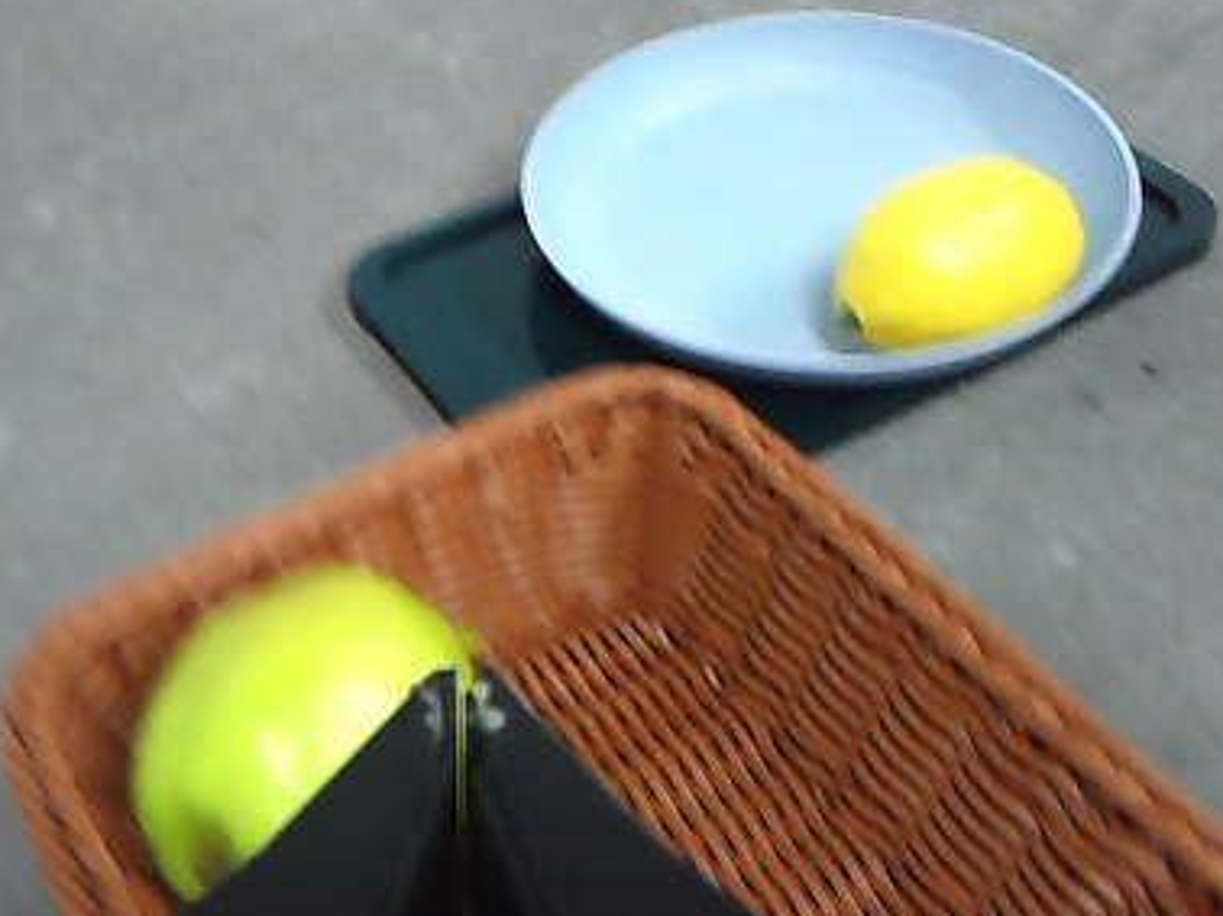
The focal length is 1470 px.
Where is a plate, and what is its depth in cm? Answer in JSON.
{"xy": [729, 179], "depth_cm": 54.3}
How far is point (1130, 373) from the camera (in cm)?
46.2
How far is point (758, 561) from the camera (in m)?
0.365
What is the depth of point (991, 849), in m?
0.313
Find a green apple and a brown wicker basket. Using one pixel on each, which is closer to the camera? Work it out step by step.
Green apple: at (279, 707), depth ≈ 29.7 cm
Brown wicker basket: at (859, 749), depth ≈ 34.3 cm
Compare the depths: 29.7 < 34.3
Answer: green apple
